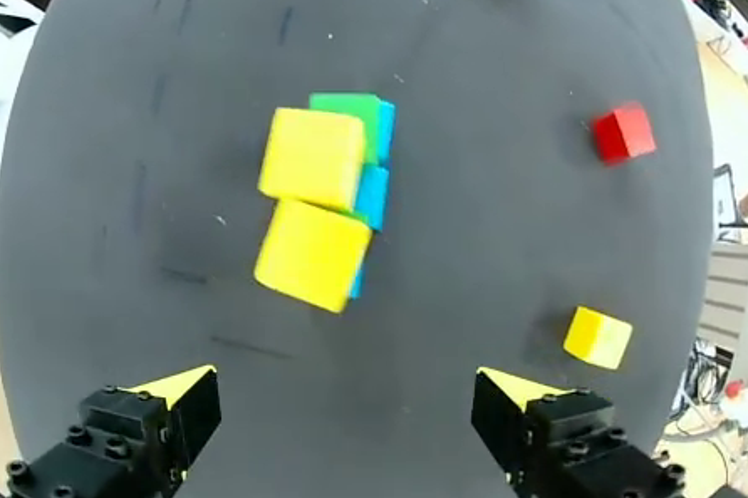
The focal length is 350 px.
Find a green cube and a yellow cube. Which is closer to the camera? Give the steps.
Green cube: at (364, 106), depth ≈ 14.2 cm
Yellow cube: at (312, 254), depth ≈ 11.5 cm
Compare the depths: 11.5 < 14.2
Closer to the camera: yellow cube
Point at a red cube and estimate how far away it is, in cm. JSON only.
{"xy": [621, 131], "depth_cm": 15.9}
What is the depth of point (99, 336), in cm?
21.9
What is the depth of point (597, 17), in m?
0.18
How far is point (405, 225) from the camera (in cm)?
20.1
